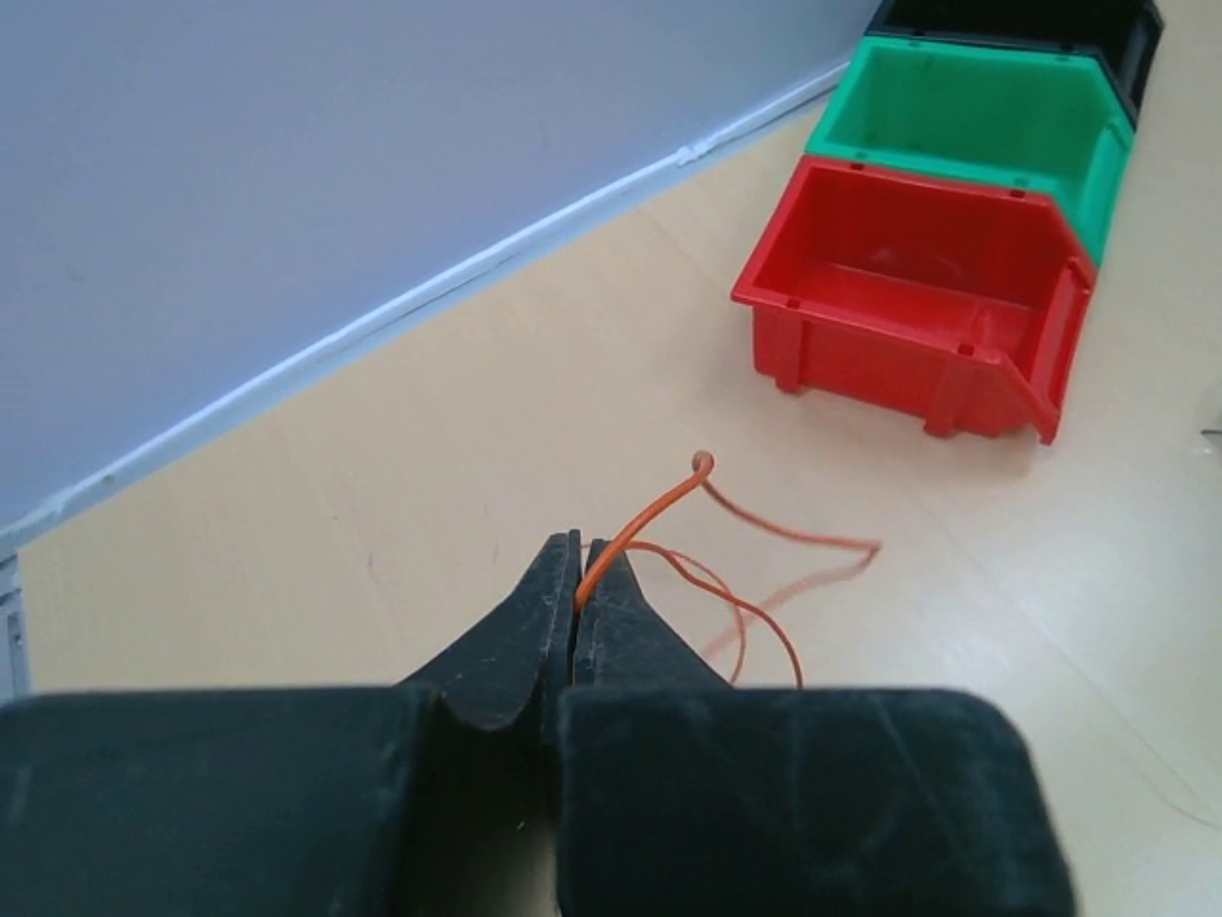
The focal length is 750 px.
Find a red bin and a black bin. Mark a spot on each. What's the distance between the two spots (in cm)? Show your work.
Red bin: at (913, 295), depth ≈ 47.9 cm
Black bin: at (1117, 33), depth ≈ 51.6 cm
Gap in the image plane ≈ 24.9 cm
Depth gap = 51.6 - 47.9 = 3.7 cm
Total distance = √(gap in the image plane² + depth gap²) = √(24.9² + 3.7²) = 25.2 cm
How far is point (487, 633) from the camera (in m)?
0.095
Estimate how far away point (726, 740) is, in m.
0.033
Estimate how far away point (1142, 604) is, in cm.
36.4
